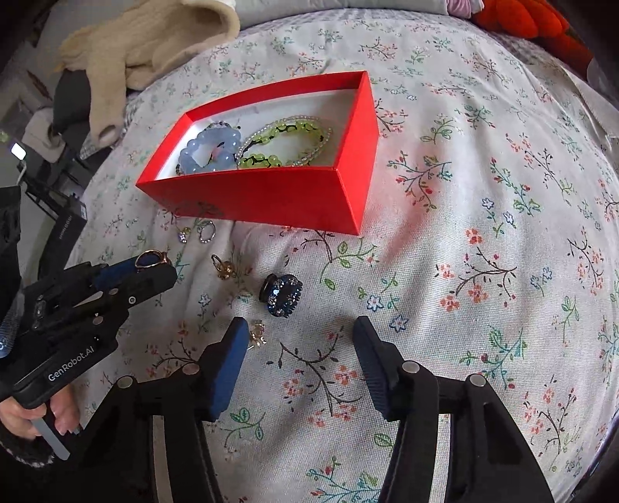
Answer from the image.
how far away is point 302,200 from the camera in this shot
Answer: Maybe 11.8 centimeters.
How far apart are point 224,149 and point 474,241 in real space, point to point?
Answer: Straight line: 17.6 centimeters.
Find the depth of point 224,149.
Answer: Approximately 14.9 centimeters.
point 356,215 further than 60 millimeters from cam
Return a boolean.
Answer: True
